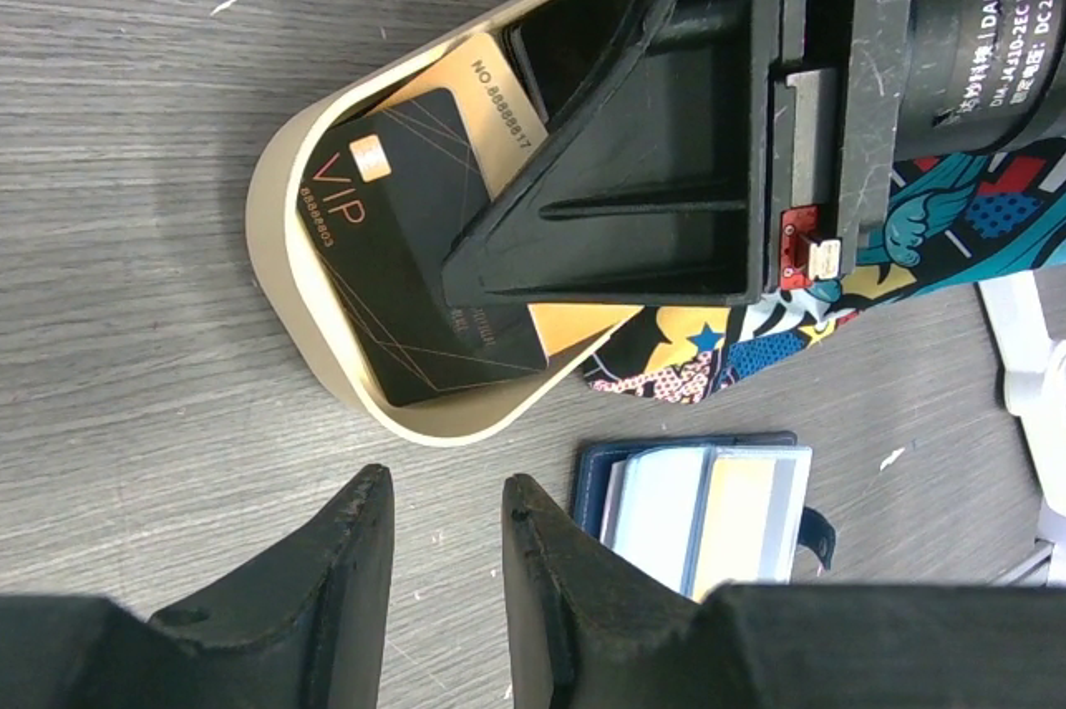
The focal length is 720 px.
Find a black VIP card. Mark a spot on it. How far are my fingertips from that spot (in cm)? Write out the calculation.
Where the fingertips would meet: pixel (443, 481), depth ≈ 14.9 cm
Black VIP card: pixel (395, 196), depth ≈ 19.8 cm
Ahead = object depth − fingertip depth = 19.8 − 14.9 = 4.9 cm
Right of the fingertips ≈ -1.4 cm
Down from the fingertips ≈ -7.3 cm
Distance = √(ahead² + right² + down²) = √(4.9² + (-1.4)² + (-7.3)²) = 8.9 cm
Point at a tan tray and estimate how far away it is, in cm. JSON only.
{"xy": [453, 419], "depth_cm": 21.5}
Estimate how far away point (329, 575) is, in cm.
8.6
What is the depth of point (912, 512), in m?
0.481
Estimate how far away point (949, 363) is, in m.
0.469
